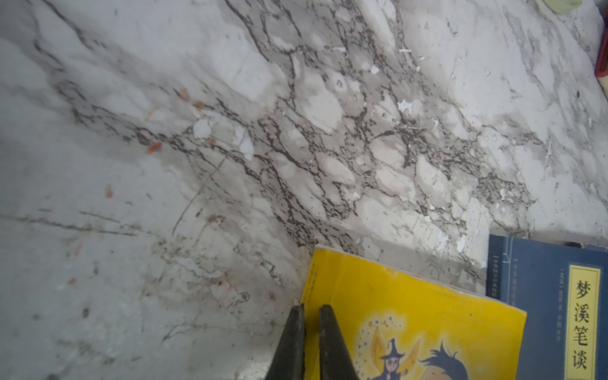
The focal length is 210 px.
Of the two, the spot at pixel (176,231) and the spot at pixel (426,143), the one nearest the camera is the spot at pixel (176,231).
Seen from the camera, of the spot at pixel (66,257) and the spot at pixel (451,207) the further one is the spot at pixel (451,207).
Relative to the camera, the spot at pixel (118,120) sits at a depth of 8 centimeters.
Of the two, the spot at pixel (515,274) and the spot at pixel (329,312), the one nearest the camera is the spot at pixel (329,312).
